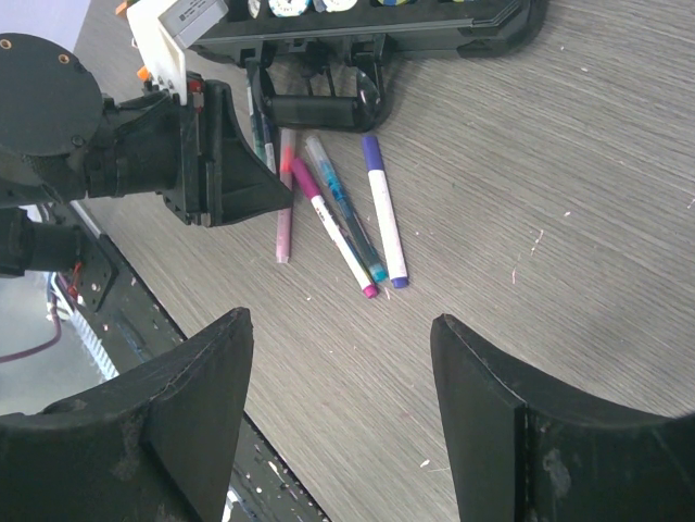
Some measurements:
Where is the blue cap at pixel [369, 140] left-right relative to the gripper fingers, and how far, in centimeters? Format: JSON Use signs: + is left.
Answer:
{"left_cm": -2.0}
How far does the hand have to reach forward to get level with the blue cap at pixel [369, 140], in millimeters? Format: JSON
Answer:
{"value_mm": 230}
